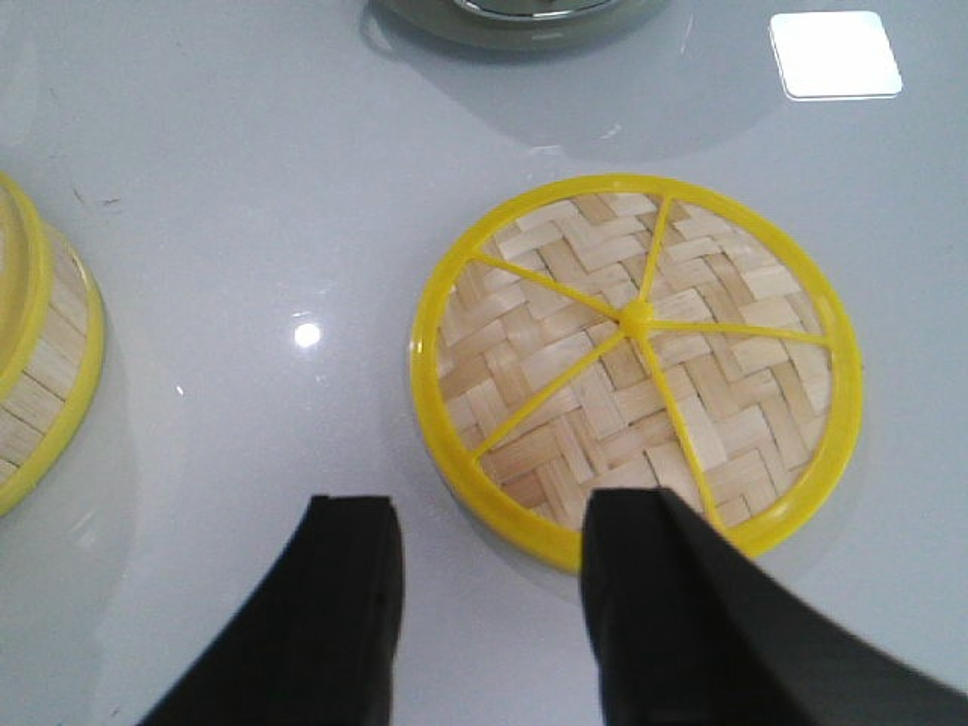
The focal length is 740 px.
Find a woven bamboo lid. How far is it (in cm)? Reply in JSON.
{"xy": [623, 331], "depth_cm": 35.3}
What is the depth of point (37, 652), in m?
0.333
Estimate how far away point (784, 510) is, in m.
0.332
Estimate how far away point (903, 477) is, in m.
0.359
